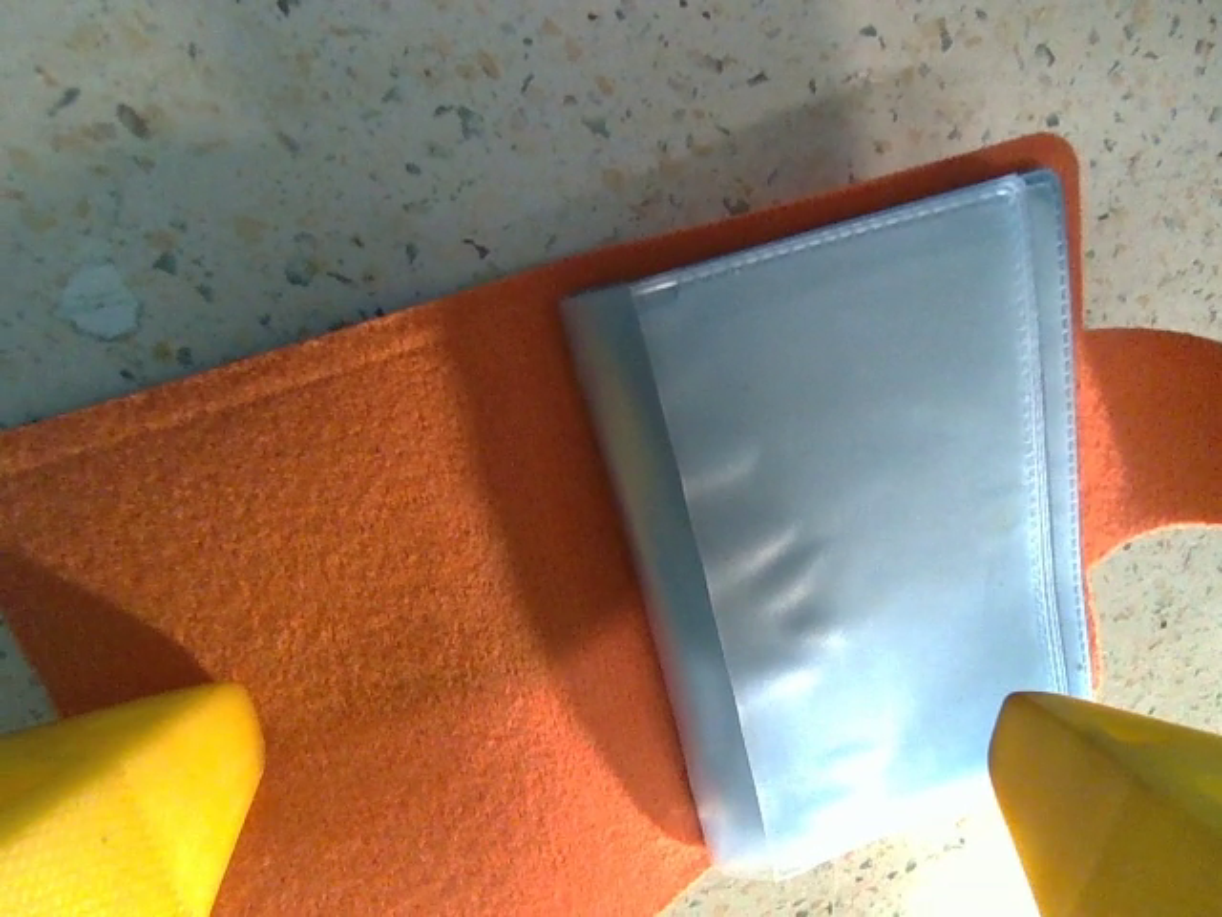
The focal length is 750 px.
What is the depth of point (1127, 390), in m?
0.117
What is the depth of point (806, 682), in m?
0.106
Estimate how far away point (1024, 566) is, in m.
0.110
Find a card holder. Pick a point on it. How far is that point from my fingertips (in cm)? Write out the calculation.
Where the fingertips would meet: at (620, 730), depth: about 9.3 cm
Card holder: at (833, 405), depth: about 9.5 cm
Forward = object depth - fingertip depth = 9.5 - 9.3 = 0.2 cm
Right of the fingertips: about 2.7 cm
Down from the fingertips: about -4.1 cm
Total distance = sqrt(forward^2 + right^2 + down^2) = sqrt(0.2^2 + 2.7^2 + (-4.1)^2) = 4.9 cm
